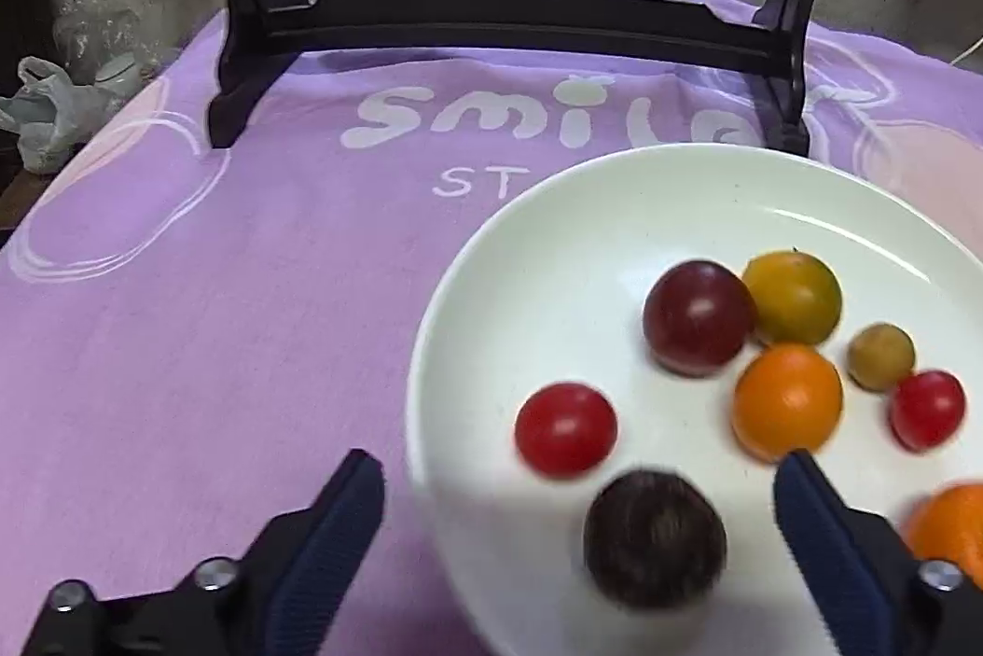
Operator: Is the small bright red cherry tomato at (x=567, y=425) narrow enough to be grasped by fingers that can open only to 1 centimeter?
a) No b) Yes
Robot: a
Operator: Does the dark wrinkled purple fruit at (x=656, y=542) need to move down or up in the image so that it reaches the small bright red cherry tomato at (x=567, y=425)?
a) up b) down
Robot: a
